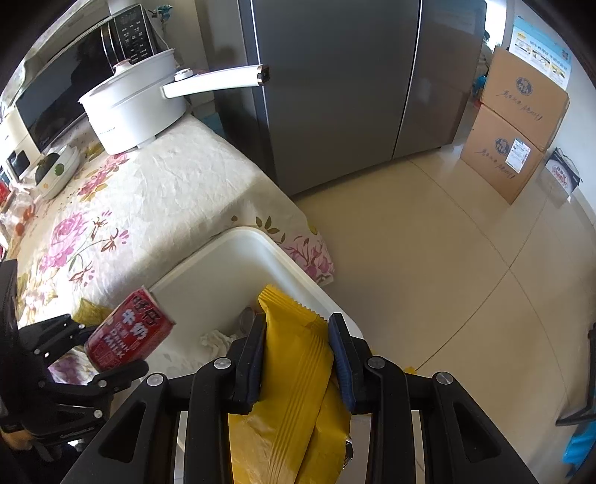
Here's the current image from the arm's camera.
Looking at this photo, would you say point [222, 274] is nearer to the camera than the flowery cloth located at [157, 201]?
no
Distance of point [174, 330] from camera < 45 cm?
yes
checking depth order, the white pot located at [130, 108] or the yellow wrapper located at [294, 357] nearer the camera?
the yellow wrapper
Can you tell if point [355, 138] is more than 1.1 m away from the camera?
no
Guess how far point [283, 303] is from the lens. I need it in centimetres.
~11.7 cm
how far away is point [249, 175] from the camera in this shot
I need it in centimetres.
~25.2 cm
